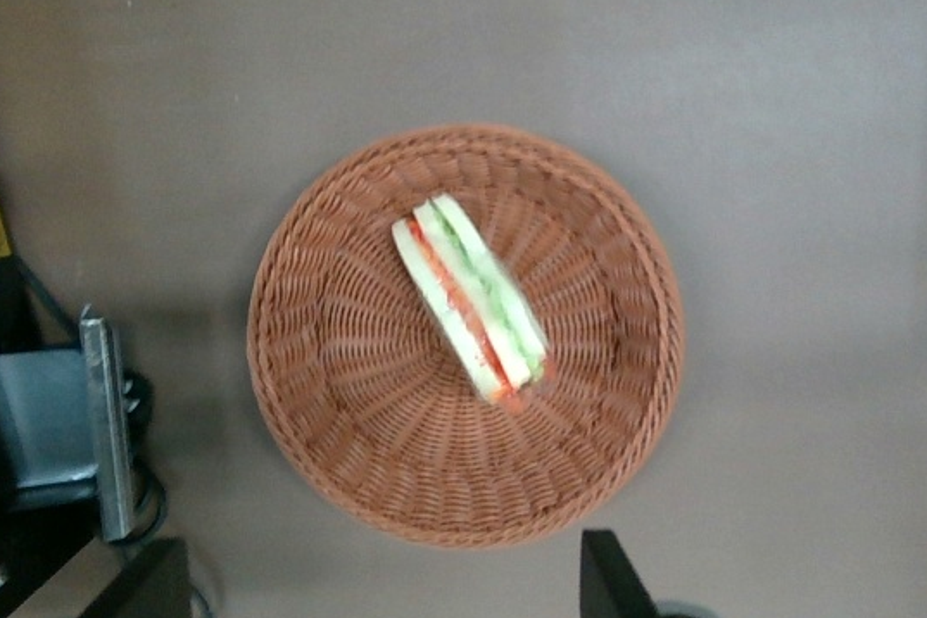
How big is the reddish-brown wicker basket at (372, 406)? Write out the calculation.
True span: about 28.9 cm
Edge pixels: (249, 335), (682, 335)
Span in pixels = 682 - 249 = 433 px
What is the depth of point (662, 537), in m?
0.535
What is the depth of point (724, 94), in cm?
46.4
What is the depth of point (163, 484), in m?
0.532
